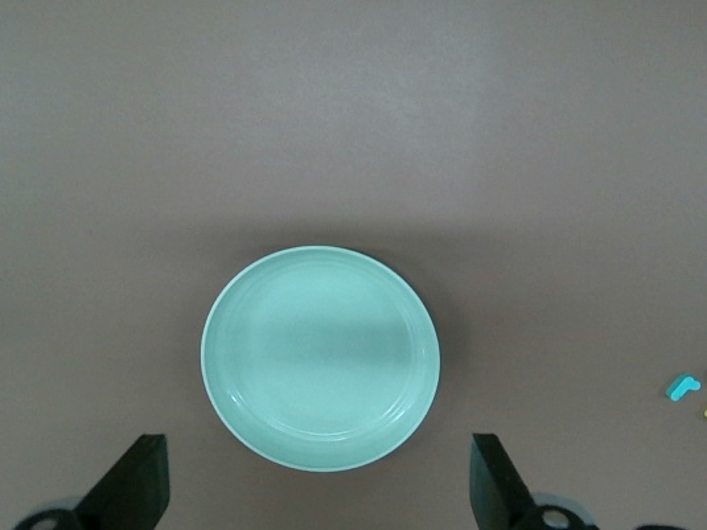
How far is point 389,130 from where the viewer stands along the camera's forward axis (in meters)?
0.409

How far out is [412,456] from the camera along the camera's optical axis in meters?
0.467

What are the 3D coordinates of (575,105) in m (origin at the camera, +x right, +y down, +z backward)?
(0.176, -0.127, -0.400)

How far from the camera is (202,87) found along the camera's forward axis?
40.7 cm

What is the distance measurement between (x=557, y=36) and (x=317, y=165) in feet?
0.695

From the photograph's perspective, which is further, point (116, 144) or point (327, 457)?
point (327, 457)

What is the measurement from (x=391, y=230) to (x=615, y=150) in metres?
0.190

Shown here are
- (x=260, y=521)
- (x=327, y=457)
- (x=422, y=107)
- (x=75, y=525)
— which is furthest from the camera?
(x=260, y=521)

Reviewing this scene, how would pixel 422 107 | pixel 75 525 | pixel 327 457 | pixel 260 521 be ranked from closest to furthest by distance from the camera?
pixel 75 525 < pixel 422 107 < pixel 327 457 < pixel 260 521

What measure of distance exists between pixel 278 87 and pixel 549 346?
314 mm

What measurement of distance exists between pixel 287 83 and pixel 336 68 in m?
0.041

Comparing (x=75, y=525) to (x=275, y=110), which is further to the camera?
(x=275, y=110)

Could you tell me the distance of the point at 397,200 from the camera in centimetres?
42.0

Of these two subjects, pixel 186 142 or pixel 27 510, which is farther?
pixel 27 510

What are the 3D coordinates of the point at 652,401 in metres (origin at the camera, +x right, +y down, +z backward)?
(0.262, 0.119, -0.449)

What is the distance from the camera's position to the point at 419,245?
16.82 inches

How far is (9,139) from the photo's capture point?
421 millimetres

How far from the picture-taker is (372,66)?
39.9 cm

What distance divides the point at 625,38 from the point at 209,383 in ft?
1.419

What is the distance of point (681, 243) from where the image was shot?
0.419m

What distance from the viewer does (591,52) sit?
0.392 m

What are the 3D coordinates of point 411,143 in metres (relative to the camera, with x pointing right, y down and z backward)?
(0.047, -0.098, -0.411)

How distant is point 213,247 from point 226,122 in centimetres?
10.5
